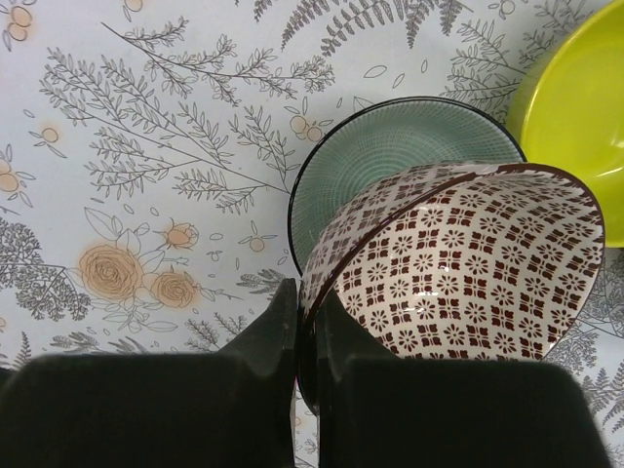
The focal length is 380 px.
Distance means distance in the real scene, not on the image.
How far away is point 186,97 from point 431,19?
0.135 meters

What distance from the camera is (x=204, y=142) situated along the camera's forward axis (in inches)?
8.52

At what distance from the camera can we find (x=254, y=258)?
9.56 inches

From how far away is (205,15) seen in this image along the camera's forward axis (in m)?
0.193

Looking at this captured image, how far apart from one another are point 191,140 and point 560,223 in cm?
18.5

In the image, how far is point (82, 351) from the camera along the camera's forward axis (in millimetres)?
268

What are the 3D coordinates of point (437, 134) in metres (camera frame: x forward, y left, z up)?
(0.179, -0.058, 0.049)

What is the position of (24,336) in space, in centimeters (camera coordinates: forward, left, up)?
(26.3, 20.0, -6.8)

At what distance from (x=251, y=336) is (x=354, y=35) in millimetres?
172

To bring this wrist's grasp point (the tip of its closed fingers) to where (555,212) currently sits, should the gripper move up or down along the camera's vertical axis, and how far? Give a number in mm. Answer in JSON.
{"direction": "up", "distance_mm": 29}

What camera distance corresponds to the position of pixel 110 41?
0.646 feet

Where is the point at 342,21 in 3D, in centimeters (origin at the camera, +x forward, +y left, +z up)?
(19.5, -1.6, 11.1)

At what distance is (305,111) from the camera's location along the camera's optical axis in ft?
0.691

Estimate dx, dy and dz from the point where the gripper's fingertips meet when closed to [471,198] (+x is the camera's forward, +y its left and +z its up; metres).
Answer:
(0.006, -0.066, 0.035)

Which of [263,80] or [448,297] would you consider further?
[263,80]

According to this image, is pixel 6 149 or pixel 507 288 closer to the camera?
pixel 507 288

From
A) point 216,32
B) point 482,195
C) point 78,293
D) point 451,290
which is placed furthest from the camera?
point 78,293

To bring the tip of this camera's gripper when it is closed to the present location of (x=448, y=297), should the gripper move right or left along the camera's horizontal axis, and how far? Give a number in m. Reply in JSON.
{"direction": "right", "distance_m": 0.064}

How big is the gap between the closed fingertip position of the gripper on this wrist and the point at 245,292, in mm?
112

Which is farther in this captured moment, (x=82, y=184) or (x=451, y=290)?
(x=82, y=184)

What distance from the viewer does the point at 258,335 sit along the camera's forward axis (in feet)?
0.291

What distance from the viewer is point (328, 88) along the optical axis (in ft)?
0.677

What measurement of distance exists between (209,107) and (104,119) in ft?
0.194

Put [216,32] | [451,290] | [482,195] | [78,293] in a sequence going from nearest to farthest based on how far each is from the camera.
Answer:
[482,195]
[451,290]
[216,32]
[78,293]

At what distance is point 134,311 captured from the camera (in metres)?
0.256

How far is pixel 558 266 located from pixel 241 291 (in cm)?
17.7

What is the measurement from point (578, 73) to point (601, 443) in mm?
227
